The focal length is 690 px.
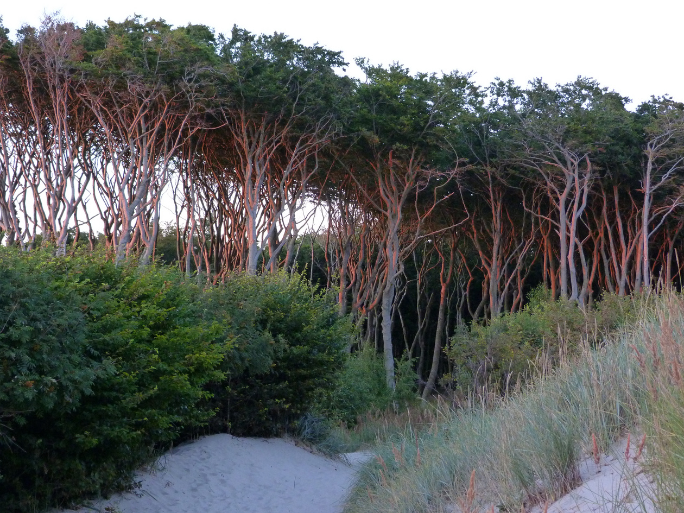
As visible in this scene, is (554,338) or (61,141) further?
(61,141)

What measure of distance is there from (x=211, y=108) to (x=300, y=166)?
434 cm

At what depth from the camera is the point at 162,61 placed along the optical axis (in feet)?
65.5

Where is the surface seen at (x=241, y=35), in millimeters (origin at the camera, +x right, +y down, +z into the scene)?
(-3209, -7095, 21843)

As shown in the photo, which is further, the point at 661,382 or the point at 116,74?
the point at 116,74

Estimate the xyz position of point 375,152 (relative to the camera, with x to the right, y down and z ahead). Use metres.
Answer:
(1.26, -3.91, 25.77)

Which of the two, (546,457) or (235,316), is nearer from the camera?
(546,457)

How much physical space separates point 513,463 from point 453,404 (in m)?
3.87

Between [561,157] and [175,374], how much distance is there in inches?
869

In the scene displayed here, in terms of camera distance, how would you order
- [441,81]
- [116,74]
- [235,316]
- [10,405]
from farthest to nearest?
[441,81]
[116,74]
[235,316]
[10,405]

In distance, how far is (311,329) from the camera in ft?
49.9

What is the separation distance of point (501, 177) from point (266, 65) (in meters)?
11.7

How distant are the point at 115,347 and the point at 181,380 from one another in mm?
1103

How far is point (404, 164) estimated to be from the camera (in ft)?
87.2

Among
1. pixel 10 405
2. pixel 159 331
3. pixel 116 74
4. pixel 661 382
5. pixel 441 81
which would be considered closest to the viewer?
pixel 661 382

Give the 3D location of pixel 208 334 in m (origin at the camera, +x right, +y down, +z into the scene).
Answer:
(-2.09, 1.22, 10.76)

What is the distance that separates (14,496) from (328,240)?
24.4 m

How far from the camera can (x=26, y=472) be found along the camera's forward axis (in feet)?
24.6

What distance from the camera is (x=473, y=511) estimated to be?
479cm

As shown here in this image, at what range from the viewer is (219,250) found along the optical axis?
30.1 m

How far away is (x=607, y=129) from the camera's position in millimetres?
26296

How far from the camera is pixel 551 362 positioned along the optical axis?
874cm

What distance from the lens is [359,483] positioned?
9717 millimetres
